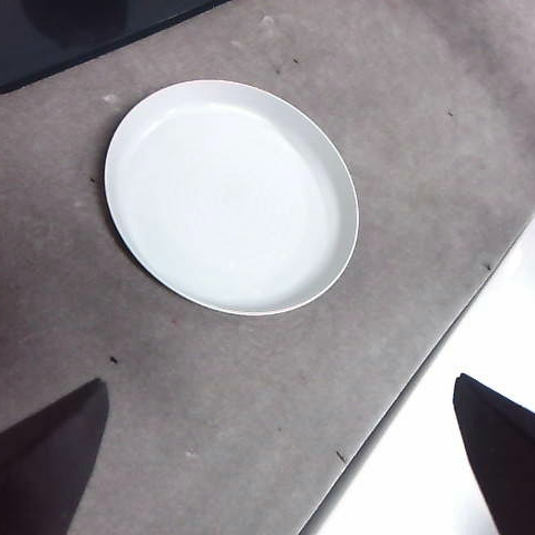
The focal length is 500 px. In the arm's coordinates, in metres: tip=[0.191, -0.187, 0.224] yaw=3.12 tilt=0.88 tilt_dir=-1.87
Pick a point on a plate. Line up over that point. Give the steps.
Plate: pixel (157, 134)
Spot straight below the gripper: (175, 471)
Error right in the image ≈ -0.038 m
Error up in the image ≈ 0.223 m
Image right, in the arm's axes = (cos(yaw), sin(yaw)) = (cos(3.12), sin(3.12)) = (-1.000, 0.022)
Image up, in the arm's axes = (-sin(yaw), cos(yaw)) = (-0.022, -1.000)
Move = error right · image right + error up · image up = -0.038 · (-1.000, 0.022) + 0.223 · (-0.022, -1.000) = (0.033, -0.224) m
Goal = tip + move = (0.191, -0.187) + (0.033, -0.224) = (0.224, -0.411) m
Distance to move = √(0.033² + (-0.224)²) = 0.226 m
Lined up already (within 0.02 m)? 0.226 ≥ 0.02, so no
